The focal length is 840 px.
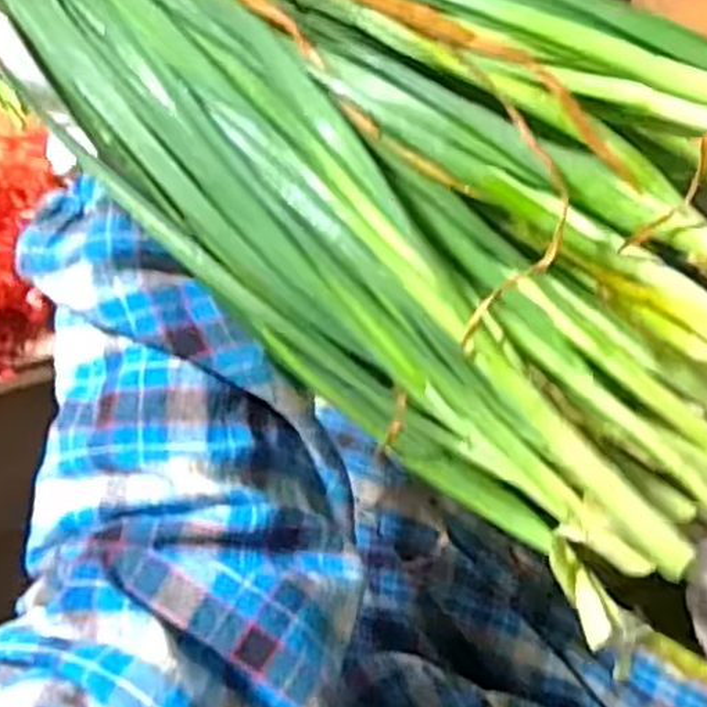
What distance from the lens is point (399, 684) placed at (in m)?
0.47

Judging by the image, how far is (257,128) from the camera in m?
0.26

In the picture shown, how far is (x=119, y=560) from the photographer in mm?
292

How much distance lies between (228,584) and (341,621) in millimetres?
47

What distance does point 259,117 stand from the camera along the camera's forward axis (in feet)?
0.83

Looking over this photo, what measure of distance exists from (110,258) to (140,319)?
0.02 metres

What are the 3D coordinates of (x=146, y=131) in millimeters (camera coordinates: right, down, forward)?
(-64, -72, 274)

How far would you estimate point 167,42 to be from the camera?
0.26 meters

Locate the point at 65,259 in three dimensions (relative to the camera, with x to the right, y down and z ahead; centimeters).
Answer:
(-9.9, -3.5, 31.3)

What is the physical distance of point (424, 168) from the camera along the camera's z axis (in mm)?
234

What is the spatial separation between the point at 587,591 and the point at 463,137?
151 millimetres

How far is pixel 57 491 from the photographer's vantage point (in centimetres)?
34.2

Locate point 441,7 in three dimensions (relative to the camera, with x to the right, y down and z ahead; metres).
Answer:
(0.026, -0.101, 0.234)

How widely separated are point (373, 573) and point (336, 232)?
0.37 meters

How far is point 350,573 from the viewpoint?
326 mm

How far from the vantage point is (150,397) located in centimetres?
31.4
